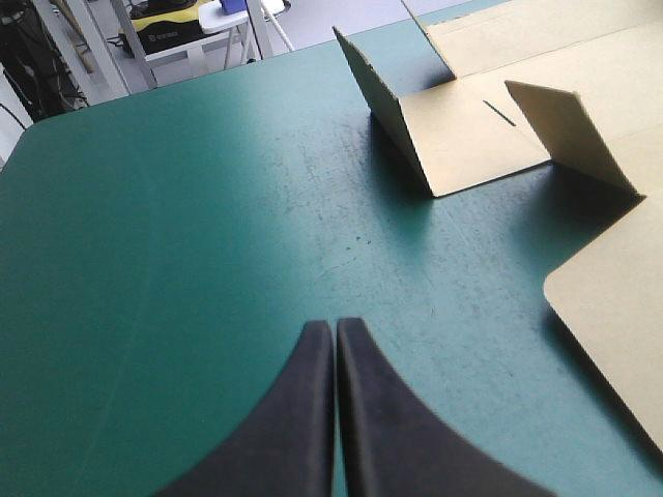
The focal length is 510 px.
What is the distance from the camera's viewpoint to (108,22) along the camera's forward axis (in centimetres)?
305.8

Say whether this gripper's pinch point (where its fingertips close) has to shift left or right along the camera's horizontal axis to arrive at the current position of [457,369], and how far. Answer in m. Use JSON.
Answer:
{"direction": "right", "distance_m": 0.075}

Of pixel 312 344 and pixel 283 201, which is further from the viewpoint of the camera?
pixel 283 201

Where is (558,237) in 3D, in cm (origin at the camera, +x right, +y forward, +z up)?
(16.4, 36.6, -1.0)

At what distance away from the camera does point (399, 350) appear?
0.320 m

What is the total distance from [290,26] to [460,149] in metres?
2.691

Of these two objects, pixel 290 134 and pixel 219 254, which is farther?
pixel 290 134

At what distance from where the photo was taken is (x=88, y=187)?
549 mm

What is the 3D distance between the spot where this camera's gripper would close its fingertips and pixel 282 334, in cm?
23.3

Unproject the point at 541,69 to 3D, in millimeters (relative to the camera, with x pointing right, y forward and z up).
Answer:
(230, 555, 165)

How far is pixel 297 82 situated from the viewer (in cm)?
65.4

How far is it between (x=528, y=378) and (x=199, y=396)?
7.75 inches

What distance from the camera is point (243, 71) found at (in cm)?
71.6

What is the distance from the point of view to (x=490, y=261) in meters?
0.361

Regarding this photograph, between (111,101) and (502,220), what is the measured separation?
570mm

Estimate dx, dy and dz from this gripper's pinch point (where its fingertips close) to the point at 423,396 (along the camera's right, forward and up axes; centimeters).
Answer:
(5.3, 17.4, -6.7)

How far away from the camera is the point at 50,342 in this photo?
0.384 meters

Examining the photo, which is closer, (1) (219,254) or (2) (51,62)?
(1) (219,254)

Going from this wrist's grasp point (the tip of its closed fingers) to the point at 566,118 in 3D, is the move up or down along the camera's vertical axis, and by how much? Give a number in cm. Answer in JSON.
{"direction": "up", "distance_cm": 10.7}

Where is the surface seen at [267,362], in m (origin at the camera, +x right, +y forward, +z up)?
(-0.038, 0.331, -0.090)

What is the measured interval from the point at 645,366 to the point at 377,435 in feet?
0.897

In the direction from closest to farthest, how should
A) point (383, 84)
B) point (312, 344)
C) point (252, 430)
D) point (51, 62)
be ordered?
point (252, 430), point (312, 344), point (383, 84), point (51, 62)

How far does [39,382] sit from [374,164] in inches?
12.55

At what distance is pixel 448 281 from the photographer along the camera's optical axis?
0.355 metres

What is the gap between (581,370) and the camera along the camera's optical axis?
28.8cm

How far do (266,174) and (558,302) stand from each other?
0.952ft

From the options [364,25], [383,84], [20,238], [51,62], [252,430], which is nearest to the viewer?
[252,430]
